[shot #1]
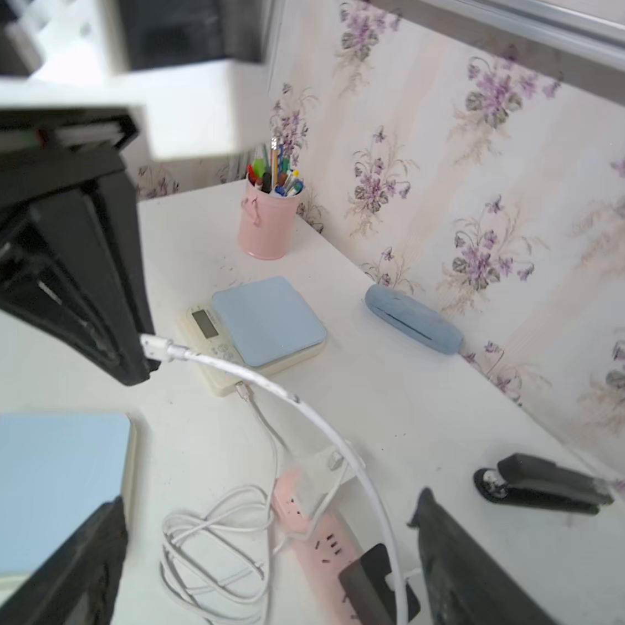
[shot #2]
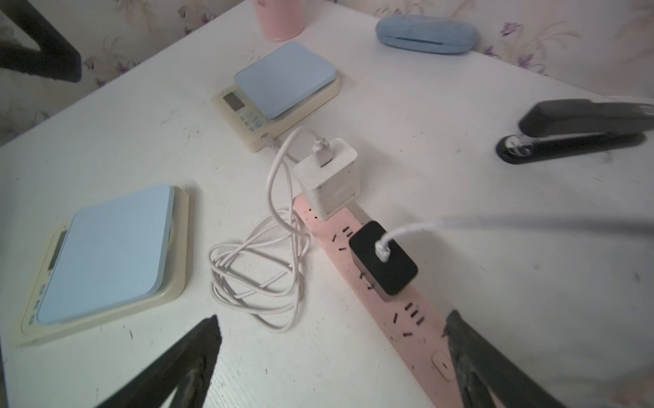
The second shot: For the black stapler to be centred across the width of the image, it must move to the left.
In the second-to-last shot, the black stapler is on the right.
